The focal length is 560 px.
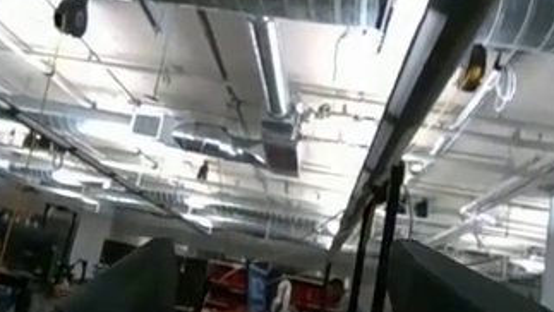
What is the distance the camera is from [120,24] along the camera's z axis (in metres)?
4.086

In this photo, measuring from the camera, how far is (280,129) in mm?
4891

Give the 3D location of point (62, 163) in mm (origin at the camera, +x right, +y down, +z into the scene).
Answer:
(-2334, 83, 5885)

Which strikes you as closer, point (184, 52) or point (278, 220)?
point (184, 52)

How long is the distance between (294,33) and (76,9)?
153.5cm

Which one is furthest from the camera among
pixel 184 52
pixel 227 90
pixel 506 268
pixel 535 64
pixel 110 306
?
pixel 506 268

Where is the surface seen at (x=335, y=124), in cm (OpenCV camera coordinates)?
(49.2, -27.2, 486.3)

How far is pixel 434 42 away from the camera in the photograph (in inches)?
81.20

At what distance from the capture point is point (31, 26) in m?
4.286

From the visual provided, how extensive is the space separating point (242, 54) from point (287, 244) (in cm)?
240.3

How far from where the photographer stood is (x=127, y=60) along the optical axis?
464.6 centimetres

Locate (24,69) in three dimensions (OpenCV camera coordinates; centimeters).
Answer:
(-238.8, -82.0, 511.0)

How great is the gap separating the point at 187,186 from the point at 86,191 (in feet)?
3.638

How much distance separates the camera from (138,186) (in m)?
5.932

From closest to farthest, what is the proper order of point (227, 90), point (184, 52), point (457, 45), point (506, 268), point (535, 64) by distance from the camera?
point (457, 45), point (535, 64), point (184, 52), point (227, 90), point (506, 268)

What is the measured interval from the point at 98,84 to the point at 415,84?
3628mm

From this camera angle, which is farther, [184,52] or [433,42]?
[184,52]

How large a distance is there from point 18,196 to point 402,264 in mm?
6238

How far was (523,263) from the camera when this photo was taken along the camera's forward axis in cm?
548.4

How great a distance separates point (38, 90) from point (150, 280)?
5.967 m

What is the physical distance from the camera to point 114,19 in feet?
13.286

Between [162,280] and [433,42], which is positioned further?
[433,42]

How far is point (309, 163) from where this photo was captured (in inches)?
224.51
